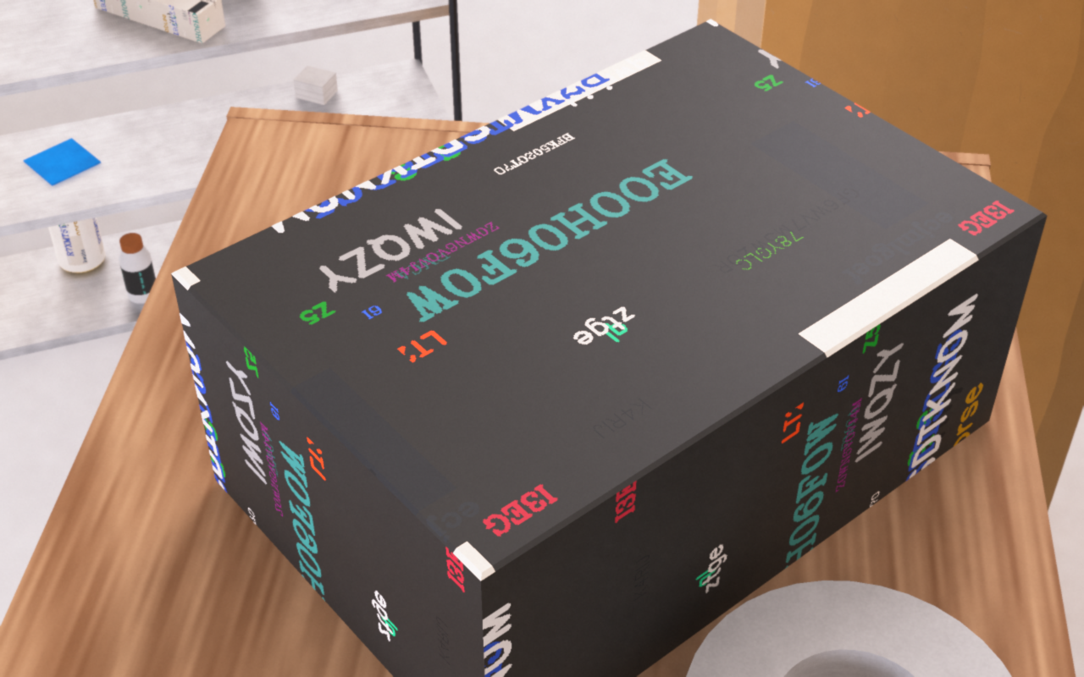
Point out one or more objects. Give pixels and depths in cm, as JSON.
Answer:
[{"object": "box", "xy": [604, 360], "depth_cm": 30.0}]

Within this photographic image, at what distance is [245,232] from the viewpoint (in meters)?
0.432

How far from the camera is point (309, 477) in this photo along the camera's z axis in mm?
308

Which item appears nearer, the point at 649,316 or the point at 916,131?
the point at 649,316

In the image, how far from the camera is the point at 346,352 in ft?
0.989

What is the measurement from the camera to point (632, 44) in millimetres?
2667

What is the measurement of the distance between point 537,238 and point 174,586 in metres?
0.111

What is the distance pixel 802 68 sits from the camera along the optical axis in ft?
3.400

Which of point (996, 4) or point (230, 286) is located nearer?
point (230, 286)

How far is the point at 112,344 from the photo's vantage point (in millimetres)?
2114

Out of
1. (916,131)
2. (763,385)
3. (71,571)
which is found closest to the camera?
(763,385)

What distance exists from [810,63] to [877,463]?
72.7 centimetres

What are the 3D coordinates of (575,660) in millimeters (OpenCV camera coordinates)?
(7, 63, 301)

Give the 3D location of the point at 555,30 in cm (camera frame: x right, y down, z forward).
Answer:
(2.4, -53.9, 270.2)

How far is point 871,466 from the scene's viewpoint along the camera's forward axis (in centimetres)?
34.5

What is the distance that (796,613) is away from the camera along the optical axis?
31.2 cm

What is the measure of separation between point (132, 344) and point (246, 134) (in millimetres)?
94

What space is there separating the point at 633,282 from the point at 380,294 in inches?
2.03
